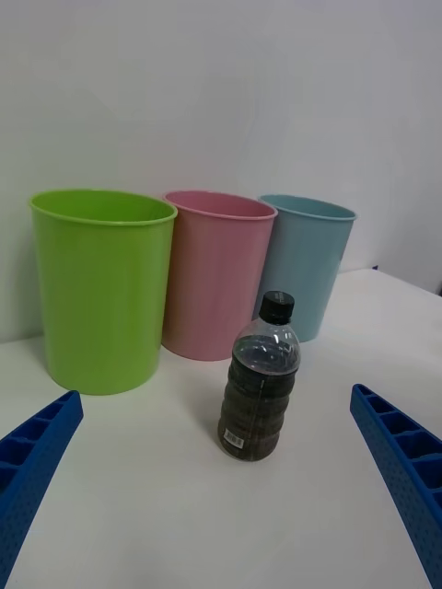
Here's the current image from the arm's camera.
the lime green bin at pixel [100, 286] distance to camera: 38.4 cm
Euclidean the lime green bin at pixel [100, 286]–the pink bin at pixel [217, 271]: 15.9 cm
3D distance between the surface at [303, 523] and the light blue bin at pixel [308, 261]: 35.5 cm
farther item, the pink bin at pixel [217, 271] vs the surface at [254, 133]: the surface at [254, 133]
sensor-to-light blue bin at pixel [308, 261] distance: 56.2 cm
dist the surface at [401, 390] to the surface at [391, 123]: 60.8 cm
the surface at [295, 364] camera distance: 34.9 cm
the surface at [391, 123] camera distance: 81.1 cm
